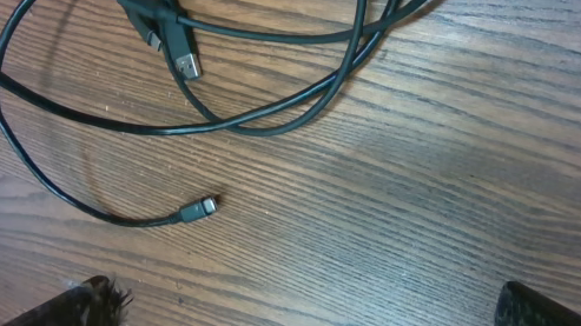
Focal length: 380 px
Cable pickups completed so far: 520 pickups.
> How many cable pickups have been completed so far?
520 cable pickups have been completed so far.
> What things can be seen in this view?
There are dark cables with metal-tipped plugs on a wood-grain surface, and parts of dark gripper fingers at the bottom edge.
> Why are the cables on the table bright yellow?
The cables aren't bright yellow; they are dark, close to black.
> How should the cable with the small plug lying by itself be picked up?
Grip it gently by the plug's dark housing rather than pulling on the thin cord.
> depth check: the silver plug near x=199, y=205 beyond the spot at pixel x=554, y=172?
yes
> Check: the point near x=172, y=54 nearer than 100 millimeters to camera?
no
